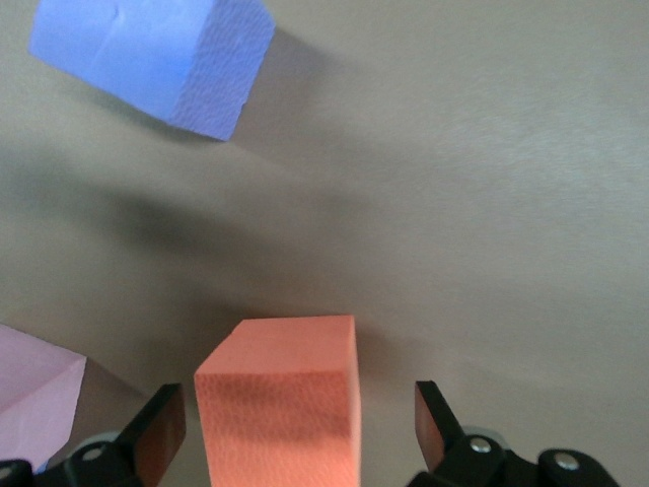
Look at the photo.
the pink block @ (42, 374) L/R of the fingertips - left
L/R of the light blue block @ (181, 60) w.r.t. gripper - left
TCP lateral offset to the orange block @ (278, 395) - 0.3 inches left
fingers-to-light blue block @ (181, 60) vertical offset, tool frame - 4.9 inches up
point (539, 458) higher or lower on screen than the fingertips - lower
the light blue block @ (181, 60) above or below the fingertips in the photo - above
